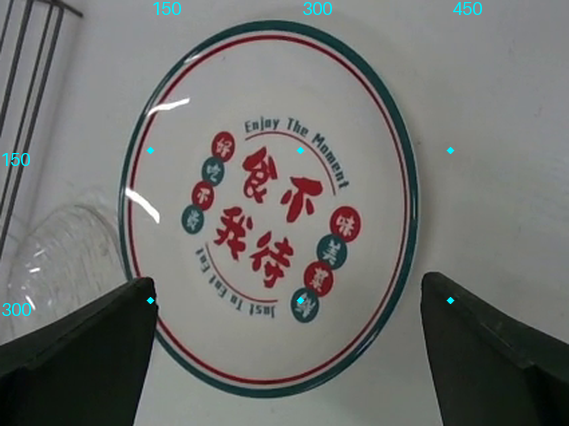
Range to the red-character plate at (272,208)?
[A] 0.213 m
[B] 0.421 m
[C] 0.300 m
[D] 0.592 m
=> C
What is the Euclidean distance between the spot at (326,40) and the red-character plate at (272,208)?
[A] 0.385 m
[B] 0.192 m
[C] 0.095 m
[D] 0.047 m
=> C
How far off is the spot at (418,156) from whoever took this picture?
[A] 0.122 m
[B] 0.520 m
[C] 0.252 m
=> C
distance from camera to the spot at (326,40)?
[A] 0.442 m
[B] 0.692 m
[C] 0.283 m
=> C
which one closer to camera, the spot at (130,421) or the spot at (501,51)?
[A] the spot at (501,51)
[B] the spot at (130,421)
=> B
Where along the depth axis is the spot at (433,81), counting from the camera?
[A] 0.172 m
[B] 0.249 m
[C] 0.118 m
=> B
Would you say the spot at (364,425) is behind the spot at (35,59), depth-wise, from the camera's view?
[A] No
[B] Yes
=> A
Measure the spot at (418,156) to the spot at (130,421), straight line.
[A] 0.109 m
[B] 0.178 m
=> B
